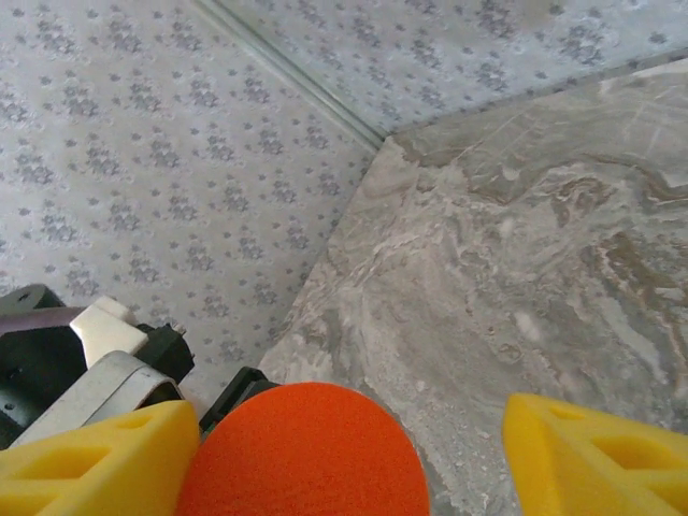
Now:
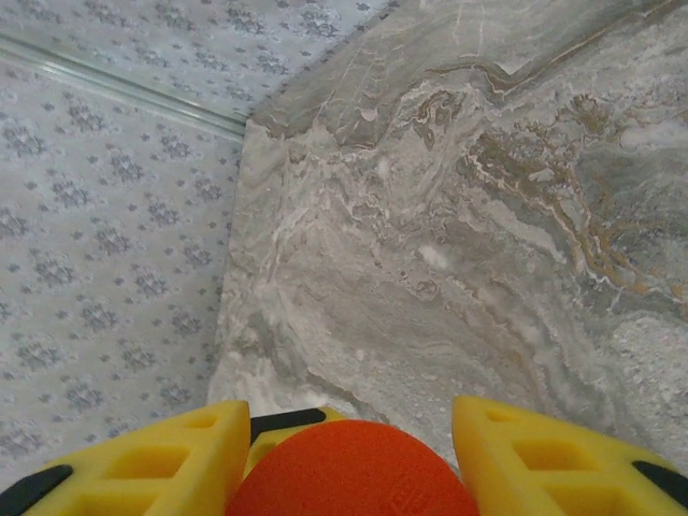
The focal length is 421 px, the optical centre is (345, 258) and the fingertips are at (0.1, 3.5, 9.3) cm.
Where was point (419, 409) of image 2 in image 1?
[461, 458]
